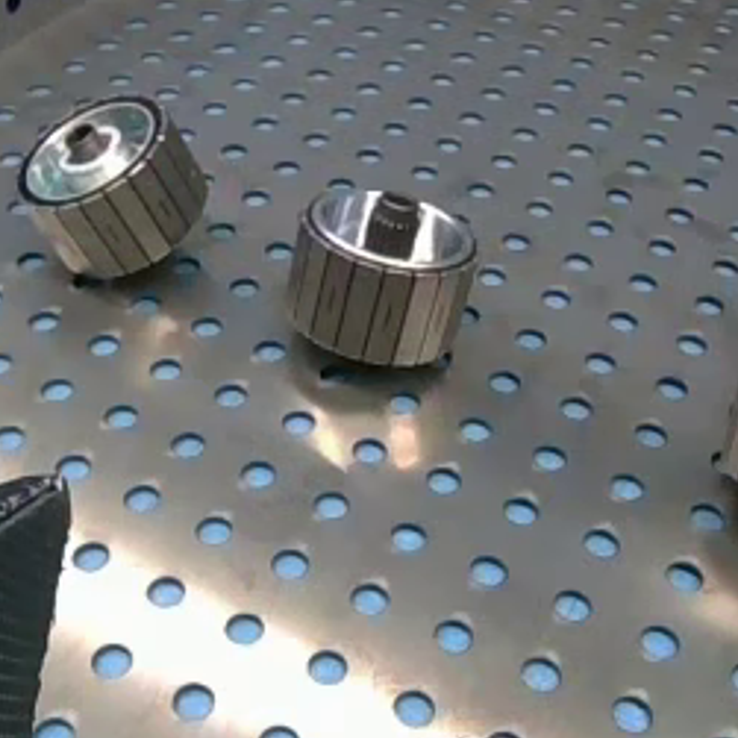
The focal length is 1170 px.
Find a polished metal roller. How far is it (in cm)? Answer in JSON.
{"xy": [113, 186], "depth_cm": 24.7}
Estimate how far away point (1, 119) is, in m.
0.318
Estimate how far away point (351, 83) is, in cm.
33.7
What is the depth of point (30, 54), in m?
0.343
